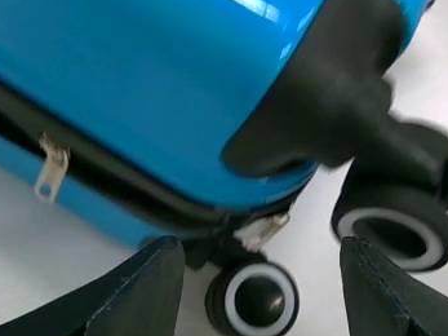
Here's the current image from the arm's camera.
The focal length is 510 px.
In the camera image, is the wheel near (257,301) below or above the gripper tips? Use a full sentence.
In the camera image, the wheel near (257,301) is below the gripper tips.

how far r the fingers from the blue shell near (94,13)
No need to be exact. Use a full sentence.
Measured at the fingertips, my distance to the blue shell near (94,13) is 99 millimeters.

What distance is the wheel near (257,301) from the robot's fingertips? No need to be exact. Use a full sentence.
The separation between the fingertips and the wheel near (257,301) measures 176 millimeters.

